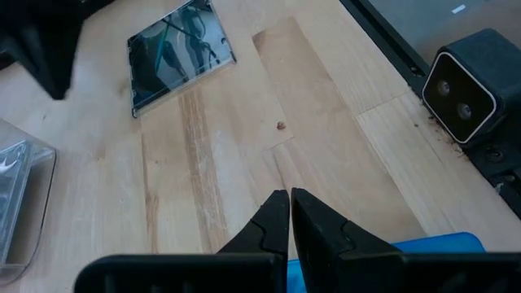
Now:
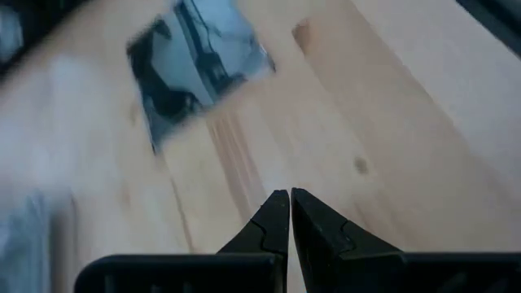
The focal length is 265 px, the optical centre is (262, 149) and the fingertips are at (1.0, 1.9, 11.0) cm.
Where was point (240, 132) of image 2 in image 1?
[201, 103]
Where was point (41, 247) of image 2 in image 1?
[18, 186]
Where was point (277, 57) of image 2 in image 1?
[238, 53]
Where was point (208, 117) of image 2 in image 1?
[180, 91]
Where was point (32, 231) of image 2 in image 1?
[16, 169]
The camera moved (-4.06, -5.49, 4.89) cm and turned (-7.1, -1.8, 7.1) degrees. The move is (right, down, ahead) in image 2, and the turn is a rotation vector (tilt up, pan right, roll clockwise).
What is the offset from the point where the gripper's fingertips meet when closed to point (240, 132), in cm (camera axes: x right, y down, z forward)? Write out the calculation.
Same point in image 1: (201, 103)
Lens distortion: small
With the camera's turn undone = (201, 103) rotated by (7.1, 1.8, -7.1) degrees = (201, 76)
Disparity in y = 76 - 132 = -56 px
Pixels from centre = 76 - 149 = -73 px
Depth = (focal length × move down - pixels from centre × move ahead) / disparity = (265 × (-5.49) - (-73) × 4.89) / (-56) = (-1454.85 - (-356.97)) / (-56) = -1097.88 / (-56) = 19.6 cm
Right of the camera = (x - centre x) × depth / focal length = (240 - 262) × 19.6 / 265 = -1.6 cm
Down from the camera = (y - centre y) × depth / focal length = (132 - 149) × 19.6 / 265 = -1.3 cm
Offset = (right, down, depth) - fingertips = (-1.6, -1.3, 19.6) - (1.0, 1.9, 11.0) = (-2.6, -3.2, 8.6) cm
Is that point where the fingertips would close? no
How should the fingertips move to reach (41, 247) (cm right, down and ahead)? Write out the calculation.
Same point in image 1: (18, 186)
Lens distortion: small
With the camera's turn undone = (18, 186) rotated by (7.1, 1.8, -7.1) degrees = (41, 180)
Disparity in y = 180 - 247 = -67 px
Pixels from centre = 180 - 149 = 31 px
Depth = (focal length × move down - pixels from centre × move ahead) / disparity = (265 × (-5.49) - 31 × 4.89) / (-67) = (-1454.85 - 151.59) / (-67) = -1606.44 / (-67) = 24.0 cm
Right of the camera ≈ -20.4 cm
Down from the camera ≈ 8.9 cm
Offset = (right, down, depth) - fingertips = (-20.4, 8.9, 24.0) - (1.0, 1.9, 11.0) = (-21.4, 7.0, 13.0) cm
Is that point where the fingertips would close? no
